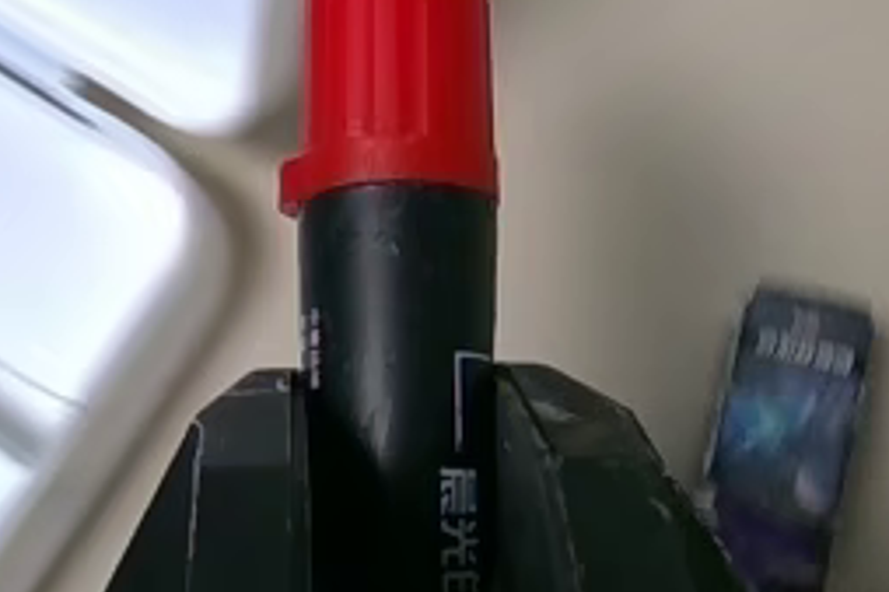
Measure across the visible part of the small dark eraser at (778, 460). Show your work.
True span ≈ 2.0 cm
Edges: (708, 445), (855, 478)
Span in the image = sqrt((855 - 708)^2 + (478 - 445)^2) = 151 px
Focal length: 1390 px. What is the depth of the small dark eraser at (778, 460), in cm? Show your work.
Depth = focal length * true span / span in the image = 1390 * 2.0 / 151 = 18.4 cm
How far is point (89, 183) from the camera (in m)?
0.223
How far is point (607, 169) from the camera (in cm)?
21.0
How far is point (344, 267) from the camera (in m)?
0.119
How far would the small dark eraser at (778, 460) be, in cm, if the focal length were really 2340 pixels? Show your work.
Depth = focal length * true span / span in the image = 2340 * 2.0 / 151 = 31.0 cm
